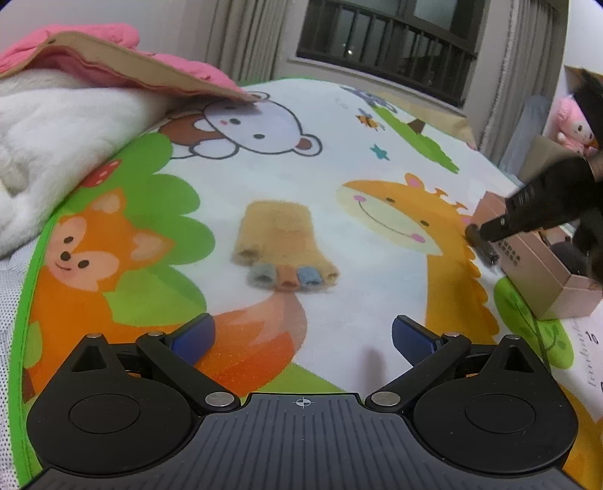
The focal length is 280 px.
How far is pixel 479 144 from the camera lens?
1.91 m

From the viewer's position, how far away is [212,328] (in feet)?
0.45

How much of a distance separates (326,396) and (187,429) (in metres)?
0.03

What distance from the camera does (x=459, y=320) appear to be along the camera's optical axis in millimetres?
202

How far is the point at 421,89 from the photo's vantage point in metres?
1.80

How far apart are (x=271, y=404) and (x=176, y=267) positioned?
15.5cm

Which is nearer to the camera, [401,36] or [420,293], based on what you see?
[420,293]

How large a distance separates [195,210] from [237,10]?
1970 mm

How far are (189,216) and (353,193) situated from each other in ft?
0.70

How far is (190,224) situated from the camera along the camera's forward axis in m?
0.23

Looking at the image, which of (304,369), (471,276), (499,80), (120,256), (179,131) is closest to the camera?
(304,369)

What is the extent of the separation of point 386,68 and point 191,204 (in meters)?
2.16

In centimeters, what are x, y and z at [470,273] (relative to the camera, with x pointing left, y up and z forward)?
(-18.0, -2.7, 26.4)

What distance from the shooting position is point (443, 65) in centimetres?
168.6

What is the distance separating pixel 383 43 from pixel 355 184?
2.01 meters

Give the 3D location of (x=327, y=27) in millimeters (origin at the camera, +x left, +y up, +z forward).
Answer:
(-180, 1599, 1575)

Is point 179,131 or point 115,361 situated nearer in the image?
point 115,361

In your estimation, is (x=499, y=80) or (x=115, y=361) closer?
(x=115, y=361)

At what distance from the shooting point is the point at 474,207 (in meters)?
0.48

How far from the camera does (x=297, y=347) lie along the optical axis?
160 mm

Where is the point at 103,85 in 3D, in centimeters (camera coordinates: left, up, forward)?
(25.3, 20.7, 24.5)

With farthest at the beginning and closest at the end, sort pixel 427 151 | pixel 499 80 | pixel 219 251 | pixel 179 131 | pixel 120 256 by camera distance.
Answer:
1. pixel 499 80
2. pixel 427 151
3. pixel 179 131
4. pixel 219 251
5. pixel 120 256

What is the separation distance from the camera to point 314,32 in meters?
1.59
